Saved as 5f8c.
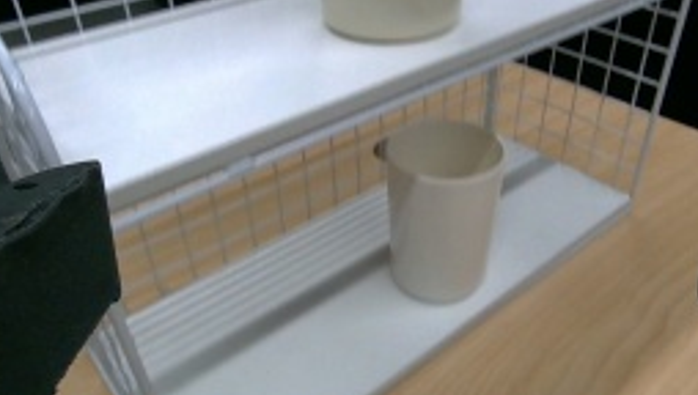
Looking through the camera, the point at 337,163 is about 22.2 inches away.
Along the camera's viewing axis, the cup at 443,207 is 13.4 inches out.
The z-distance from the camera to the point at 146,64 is 10.6 inches.
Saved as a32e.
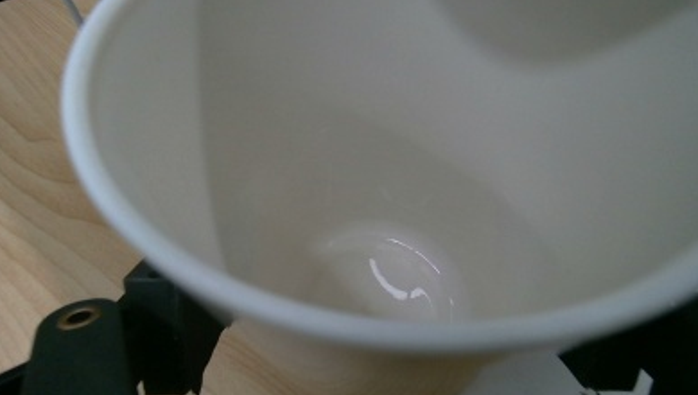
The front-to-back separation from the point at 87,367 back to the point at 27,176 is 7.4 inches.
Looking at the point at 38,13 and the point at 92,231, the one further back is the point at 38,13.
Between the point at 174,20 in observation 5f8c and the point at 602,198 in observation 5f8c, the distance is 14.0 inches.
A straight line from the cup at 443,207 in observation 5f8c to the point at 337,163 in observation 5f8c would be 9.3 inches long.
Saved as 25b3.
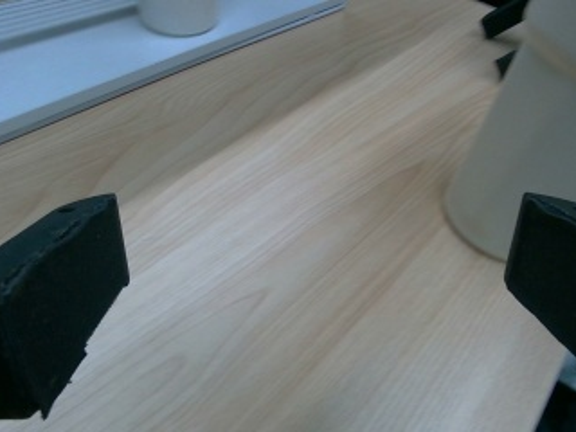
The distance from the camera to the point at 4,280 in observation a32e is 7.8 inches.
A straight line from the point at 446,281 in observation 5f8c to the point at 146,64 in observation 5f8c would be 8.6 inches long.
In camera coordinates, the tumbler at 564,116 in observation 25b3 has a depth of 6.2 inches.
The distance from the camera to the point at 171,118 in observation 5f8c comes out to 8.9 inches.
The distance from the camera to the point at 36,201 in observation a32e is 8.9 inches.
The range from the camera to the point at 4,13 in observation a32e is 13.8 inches.
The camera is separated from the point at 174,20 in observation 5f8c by 12.4 inches.
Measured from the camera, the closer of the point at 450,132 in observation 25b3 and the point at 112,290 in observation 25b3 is the point at 112,290 in observation 25b3.
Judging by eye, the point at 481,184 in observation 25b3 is 8.0 inches from the camera.
